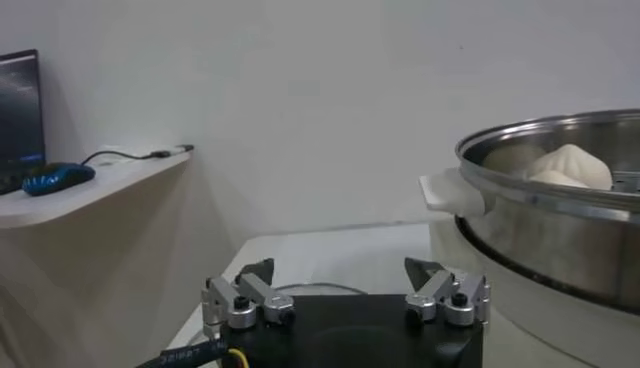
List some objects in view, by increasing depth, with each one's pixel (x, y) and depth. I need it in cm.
- stainless steel steamer pot: [585, 244]; 19.7 cm
- white steamed bun: [551, 176]; 28.6 cm
- white steamed bun: [570, 160]; 33.7 cm
- blue computer mouse: [52, 177]; 47.1 cm
- black laptop: [22, 146]; 69.7 cm

